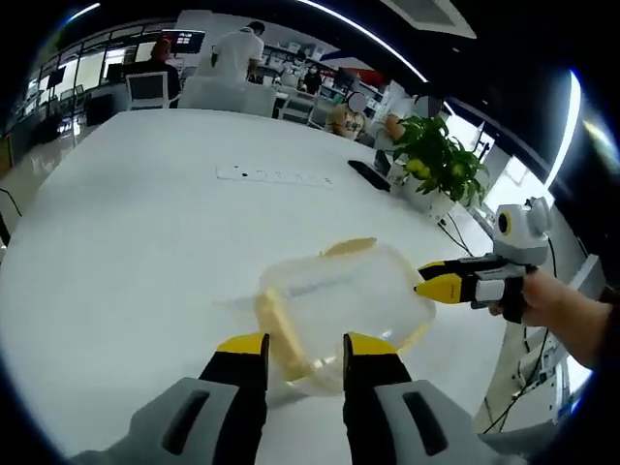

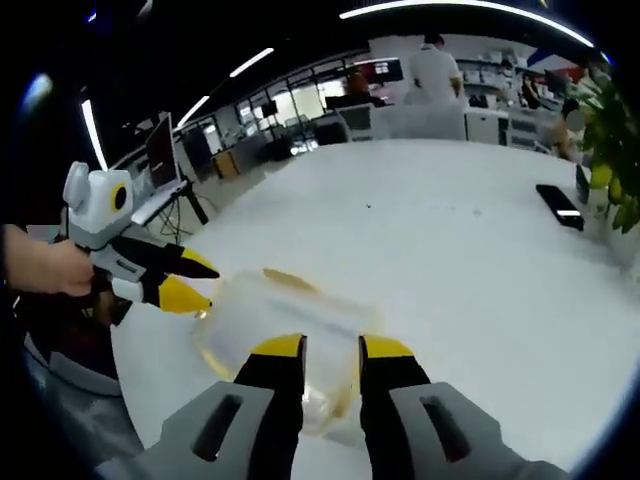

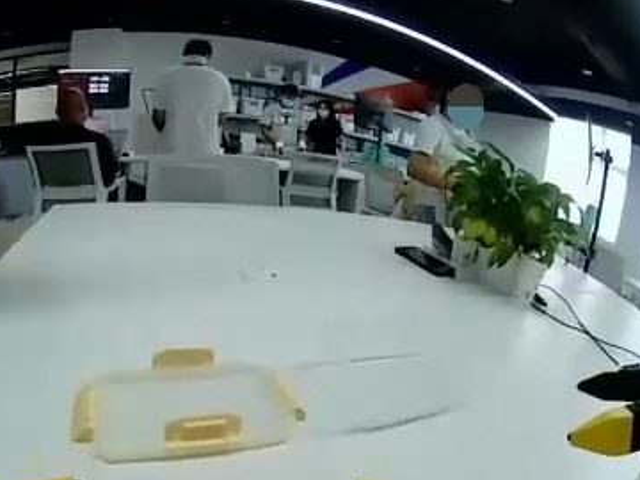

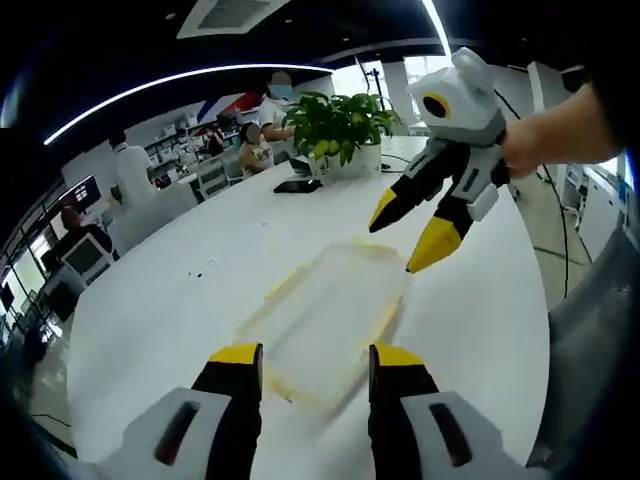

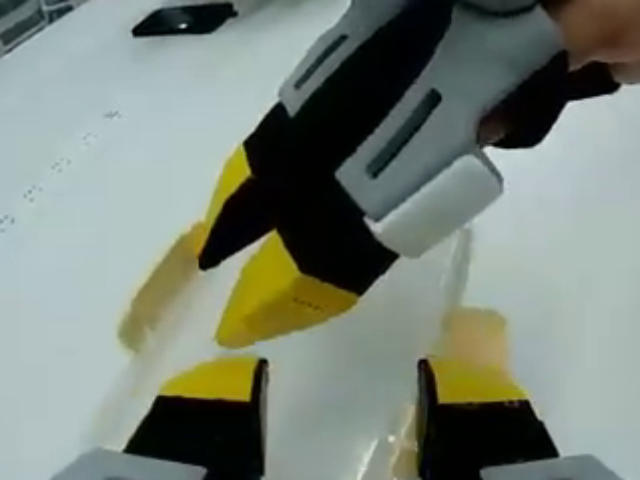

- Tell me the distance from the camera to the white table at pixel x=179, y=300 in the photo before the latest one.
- Roughly 32.7 cm
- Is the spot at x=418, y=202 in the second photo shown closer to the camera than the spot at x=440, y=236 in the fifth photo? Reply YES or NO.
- NO
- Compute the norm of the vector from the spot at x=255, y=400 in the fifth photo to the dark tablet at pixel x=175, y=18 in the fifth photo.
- Roughly 63.3 cm
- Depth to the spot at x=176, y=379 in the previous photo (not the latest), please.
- Roughly 19.2 cm
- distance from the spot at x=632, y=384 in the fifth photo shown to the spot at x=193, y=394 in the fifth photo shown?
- Roughly 21.7 cm
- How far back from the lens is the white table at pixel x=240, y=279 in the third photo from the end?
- Roughly 59.6 cm
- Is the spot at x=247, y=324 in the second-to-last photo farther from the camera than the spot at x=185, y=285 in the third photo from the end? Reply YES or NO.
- NO
